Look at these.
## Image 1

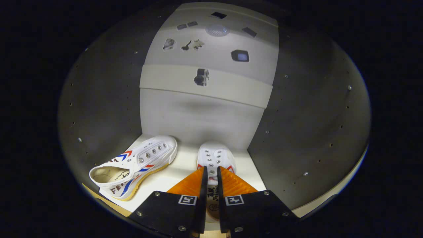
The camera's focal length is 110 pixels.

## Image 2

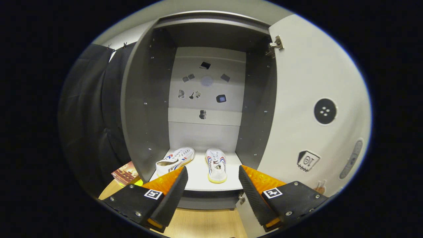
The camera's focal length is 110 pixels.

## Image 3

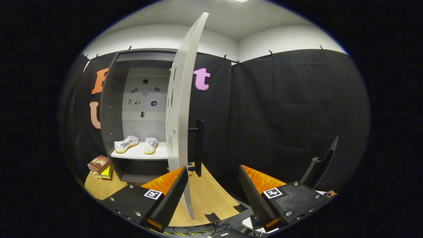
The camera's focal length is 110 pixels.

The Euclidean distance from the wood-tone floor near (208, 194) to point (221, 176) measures 0.809 metres.
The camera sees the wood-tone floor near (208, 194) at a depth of 0.478 metres.
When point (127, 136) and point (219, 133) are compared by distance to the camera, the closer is point (127, 136).
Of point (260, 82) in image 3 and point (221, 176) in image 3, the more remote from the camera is point (221, 176) in image 3.
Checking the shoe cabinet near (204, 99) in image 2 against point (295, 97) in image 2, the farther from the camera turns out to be the shoe cabinet near (204, 99) in image 2.
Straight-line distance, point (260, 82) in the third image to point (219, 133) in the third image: 0.693 metres.
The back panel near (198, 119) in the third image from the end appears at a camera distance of 0.273 metres.
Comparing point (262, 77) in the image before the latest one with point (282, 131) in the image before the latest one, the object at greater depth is point (262, 77) in the image before the latest one.
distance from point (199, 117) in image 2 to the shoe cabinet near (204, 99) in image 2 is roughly 0.099 metres
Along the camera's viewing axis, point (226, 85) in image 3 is 1.058 metres out.
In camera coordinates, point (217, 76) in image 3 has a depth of 1.024 metres.
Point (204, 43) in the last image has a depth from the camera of 1.009 metres.
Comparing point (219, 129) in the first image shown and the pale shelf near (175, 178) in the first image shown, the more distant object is point (219, 129) in the first image shown.
